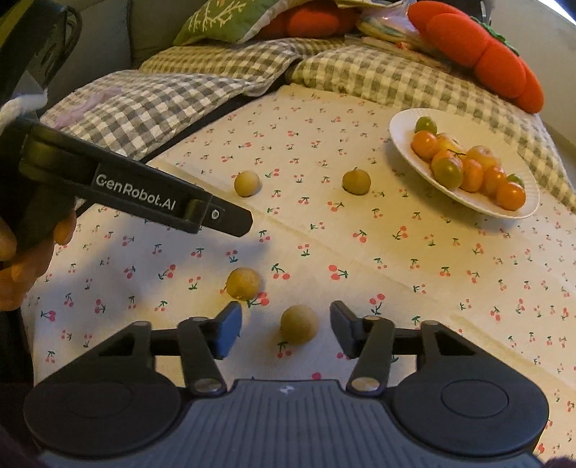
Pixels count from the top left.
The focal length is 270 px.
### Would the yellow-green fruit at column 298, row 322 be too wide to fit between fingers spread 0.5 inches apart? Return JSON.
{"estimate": true}

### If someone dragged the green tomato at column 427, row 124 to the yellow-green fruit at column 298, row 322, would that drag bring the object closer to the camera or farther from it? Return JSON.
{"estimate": "closer"}

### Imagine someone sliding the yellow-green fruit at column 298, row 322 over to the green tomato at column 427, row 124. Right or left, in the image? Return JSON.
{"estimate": "right"}

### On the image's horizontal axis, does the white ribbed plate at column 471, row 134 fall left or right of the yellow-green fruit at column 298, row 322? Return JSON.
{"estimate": "right"}

